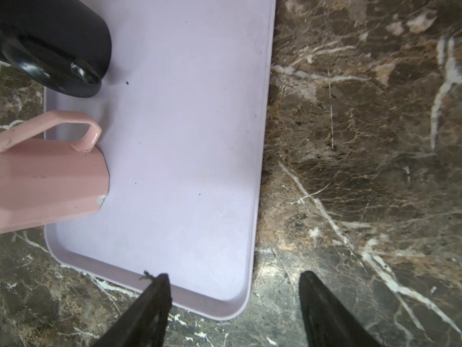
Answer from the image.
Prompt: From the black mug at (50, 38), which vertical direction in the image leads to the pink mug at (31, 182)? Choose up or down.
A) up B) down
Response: B

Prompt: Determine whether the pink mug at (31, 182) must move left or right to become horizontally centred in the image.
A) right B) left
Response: A

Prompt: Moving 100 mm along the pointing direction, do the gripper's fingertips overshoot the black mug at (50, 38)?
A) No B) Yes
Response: A

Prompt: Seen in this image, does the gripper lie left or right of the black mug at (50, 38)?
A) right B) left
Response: A

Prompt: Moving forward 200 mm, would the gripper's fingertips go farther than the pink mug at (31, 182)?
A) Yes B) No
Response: A

